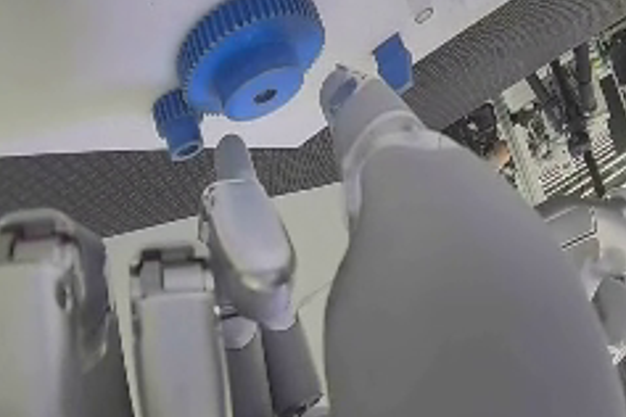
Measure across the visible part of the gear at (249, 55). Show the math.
Actual size ≈ 5.7 cm
Opposite edges: (187, 93), (318, 14)
Size in pixels = sqrt((318 - 187)^2 + (93 - 14)^2) = 153 px
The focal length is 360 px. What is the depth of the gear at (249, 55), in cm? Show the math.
Depth = focal length * actual size / size in pixels = 360 * 5.7 / 153 = 13.4 cm
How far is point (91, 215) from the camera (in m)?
0.225
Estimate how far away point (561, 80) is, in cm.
65.6
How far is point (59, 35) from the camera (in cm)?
8.6
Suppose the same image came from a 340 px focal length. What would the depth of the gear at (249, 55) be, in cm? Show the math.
Depth = focal length * actual size / size in pixels = 340 * 5.7 / 153 = 12.7 cm
